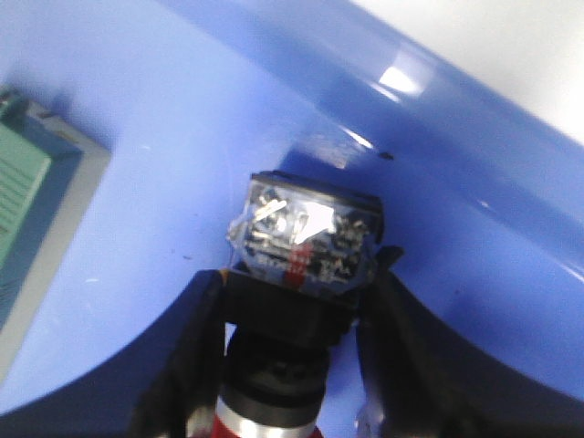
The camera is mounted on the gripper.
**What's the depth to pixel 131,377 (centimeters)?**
6.9 centimeters

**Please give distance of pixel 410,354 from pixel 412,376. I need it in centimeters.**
0.4 centimeters

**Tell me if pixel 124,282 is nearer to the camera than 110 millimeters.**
no

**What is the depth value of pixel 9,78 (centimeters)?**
15.8 centimeters

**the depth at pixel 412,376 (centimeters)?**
7.7 centimeters

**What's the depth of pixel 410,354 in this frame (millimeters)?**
80 millimeters

